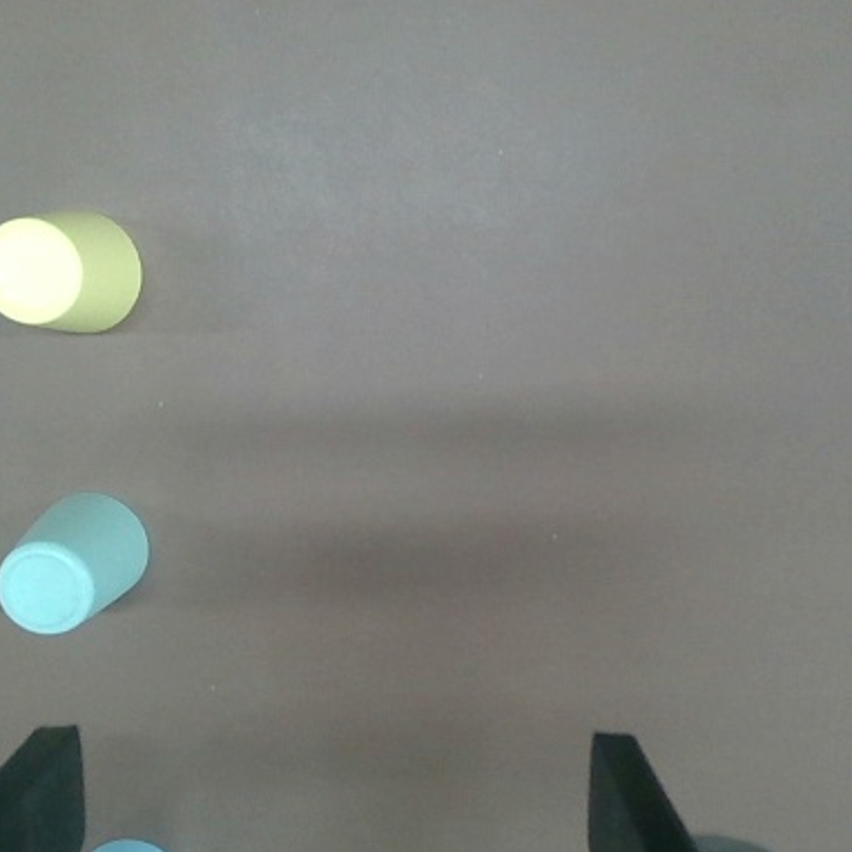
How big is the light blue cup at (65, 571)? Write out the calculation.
Real size ≈ 9.9 cm
Edges: (17, 620), (129, 508)
Apparent size = √((129 − 17)² + (620 − 508)²) = 158 px
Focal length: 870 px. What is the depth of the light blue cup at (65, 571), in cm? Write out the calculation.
Depth = focal length × real size / apparent size = 870 × 9.9 / 158 = 54.5 cm
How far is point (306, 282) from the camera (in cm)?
54.5
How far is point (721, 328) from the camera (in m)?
0.55
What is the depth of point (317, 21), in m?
0.52
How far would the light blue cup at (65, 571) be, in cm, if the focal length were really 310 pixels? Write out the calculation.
Depth = focal length × real size / apparent size = 310 × 9.9 / 158 = 19.4 cm
